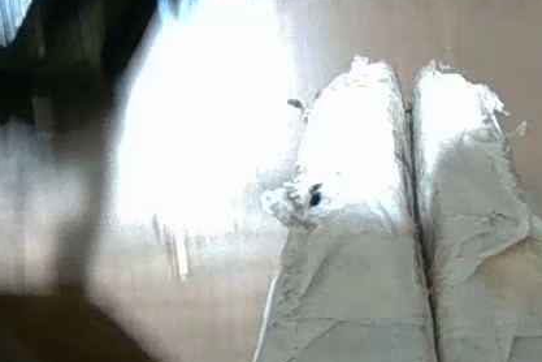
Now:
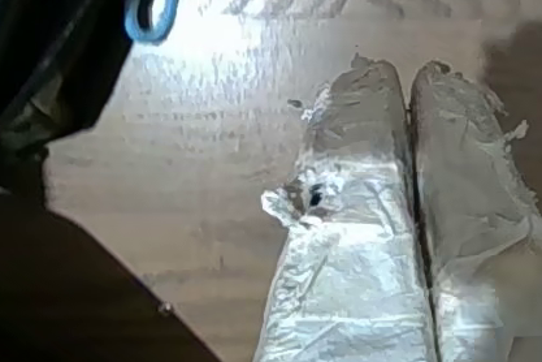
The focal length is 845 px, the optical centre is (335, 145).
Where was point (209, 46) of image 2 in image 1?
[224, 39]
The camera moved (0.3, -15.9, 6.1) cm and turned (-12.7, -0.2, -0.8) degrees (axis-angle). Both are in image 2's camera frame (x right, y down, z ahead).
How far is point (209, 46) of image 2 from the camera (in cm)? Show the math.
In image 1: (224, 39)
Lens distortion: small
Without the rotation = (224, 39) rotated by (12.7, 0.2, 0.8) degrees = (224, -162)
Disparity in y = -162 - 46 = -208 px
Pixels from centre = -162 - 145 = -307 px
Depth = (focal length × move down - pixels from centre × move ahead) / disparity = (845 × (-15.9) - (-307) × 6.1) / (-208) = (-13435.5 - (-1872.7)) / (-208) = -11562.8 / (-208) = 55.6 cm
